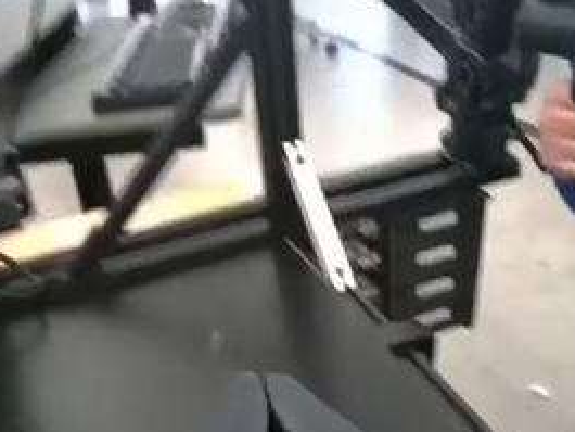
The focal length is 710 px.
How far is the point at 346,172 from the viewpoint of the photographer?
2.715ft

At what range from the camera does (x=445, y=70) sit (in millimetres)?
792

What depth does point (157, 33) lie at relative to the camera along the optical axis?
1.134 metres

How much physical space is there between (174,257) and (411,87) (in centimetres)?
272.5

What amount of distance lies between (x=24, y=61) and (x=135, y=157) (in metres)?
0.273

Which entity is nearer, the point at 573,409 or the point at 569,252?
the point at 573,409

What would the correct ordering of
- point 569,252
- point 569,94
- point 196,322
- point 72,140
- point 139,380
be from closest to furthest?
point 139,380 → point 196,322 → point 569,94 → point 72,140 → point 569,252

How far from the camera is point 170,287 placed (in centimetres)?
66.2

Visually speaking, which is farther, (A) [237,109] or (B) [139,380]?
(A) [237,109]

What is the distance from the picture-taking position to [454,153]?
82.2cm

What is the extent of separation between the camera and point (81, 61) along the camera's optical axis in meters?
1.143

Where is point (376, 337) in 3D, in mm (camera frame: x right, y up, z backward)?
(71, -100, -581)

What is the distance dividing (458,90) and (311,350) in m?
0.356

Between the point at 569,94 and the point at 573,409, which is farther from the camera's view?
the point at 573,409

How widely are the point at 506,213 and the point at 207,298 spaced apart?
73.24 inches

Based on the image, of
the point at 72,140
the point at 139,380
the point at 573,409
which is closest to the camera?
the point at 139,380

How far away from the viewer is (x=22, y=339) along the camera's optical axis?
602mm

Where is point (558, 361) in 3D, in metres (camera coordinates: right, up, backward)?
(0.621, -0.341, -1.686)

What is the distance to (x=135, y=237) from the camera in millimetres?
724

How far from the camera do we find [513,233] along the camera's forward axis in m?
2.230

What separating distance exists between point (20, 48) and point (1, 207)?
2.100 ft

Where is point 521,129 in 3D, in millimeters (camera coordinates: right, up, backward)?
(246, 90, -800)

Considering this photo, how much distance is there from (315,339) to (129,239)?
246 millimetres
